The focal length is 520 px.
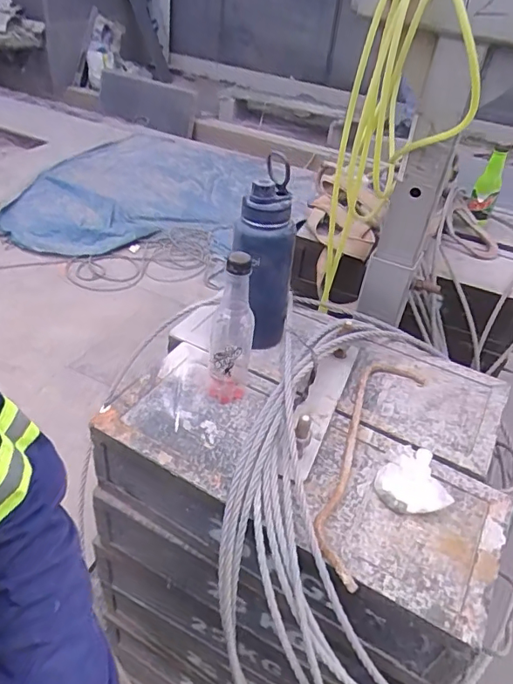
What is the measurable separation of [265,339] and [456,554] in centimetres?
39.5

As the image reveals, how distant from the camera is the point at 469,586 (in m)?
0.544

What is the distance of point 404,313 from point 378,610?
27.53 inches

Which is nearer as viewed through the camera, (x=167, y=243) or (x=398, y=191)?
(x=398, y=191)

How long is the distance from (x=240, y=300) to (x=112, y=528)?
0.399 metres

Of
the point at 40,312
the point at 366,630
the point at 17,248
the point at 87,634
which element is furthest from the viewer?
the point at 17,248

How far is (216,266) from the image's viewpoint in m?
2.611

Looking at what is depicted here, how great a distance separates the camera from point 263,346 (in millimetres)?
816

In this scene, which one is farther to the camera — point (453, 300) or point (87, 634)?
point (453, 300)

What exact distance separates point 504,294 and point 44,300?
2.009m

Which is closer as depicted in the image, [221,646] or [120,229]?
[221,646]

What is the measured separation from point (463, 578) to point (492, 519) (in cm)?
9.5

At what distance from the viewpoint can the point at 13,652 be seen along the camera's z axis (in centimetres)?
37.8

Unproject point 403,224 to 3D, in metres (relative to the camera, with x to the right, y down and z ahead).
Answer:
(0.252, -0.201, 0.890)

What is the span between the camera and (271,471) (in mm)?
607

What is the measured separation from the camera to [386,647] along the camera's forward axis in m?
0.576

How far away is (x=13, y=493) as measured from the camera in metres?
0.388

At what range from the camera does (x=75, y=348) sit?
2124 millimetres

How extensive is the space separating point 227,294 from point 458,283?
604mm

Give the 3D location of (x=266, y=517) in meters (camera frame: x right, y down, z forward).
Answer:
(0.011, 0.196, 0.577)

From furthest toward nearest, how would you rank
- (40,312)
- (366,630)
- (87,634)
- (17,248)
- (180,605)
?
(17,248)
(40,312)
(180,605)
(366,630)
(87,634)

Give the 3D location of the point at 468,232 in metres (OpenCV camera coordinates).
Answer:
(0.498, -0.258, 1.219)

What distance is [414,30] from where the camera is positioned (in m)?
0.796
